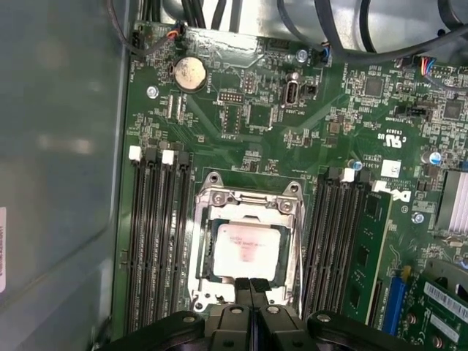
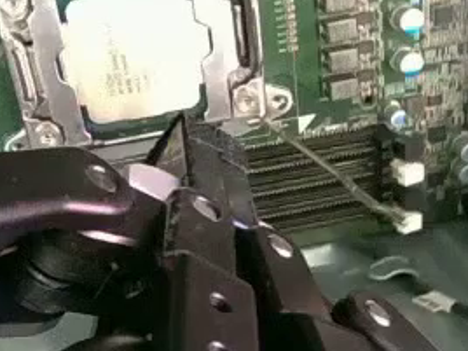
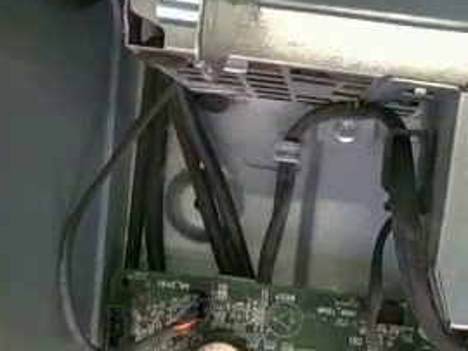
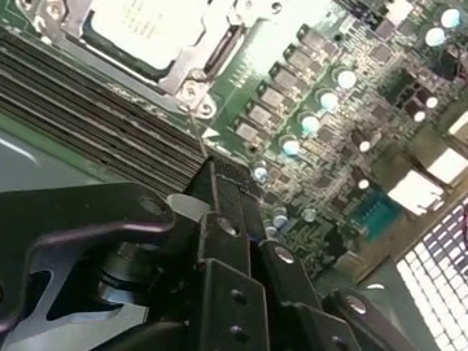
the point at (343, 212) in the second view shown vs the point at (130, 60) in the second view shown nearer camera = point at (130, 60) in the second view shown
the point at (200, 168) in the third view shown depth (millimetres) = 245
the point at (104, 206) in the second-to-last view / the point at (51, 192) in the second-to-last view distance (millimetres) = 46
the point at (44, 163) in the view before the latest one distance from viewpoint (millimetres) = 182
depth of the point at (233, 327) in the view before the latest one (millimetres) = 237
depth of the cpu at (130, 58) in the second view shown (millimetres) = 227
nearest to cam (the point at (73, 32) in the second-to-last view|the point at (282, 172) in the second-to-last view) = point at (73, 32) in the second-to-last view
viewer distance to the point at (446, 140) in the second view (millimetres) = 272
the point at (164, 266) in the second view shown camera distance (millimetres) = 103
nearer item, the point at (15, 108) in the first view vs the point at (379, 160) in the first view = point at (15, 108) in the first view
